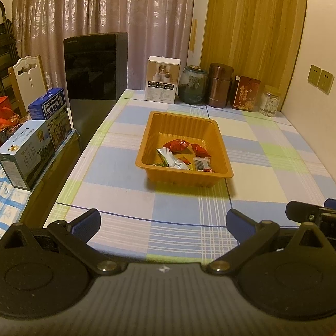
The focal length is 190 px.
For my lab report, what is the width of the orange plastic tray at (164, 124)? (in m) about 0.219 metres
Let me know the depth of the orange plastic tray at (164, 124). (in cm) about 61.4 centimetres
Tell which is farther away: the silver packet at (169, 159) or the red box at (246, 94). the red box
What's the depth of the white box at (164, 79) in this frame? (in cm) about 75.8 centimetres
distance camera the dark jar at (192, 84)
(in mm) about 789 millimetres
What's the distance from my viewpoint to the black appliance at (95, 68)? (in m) about 0.912 metres
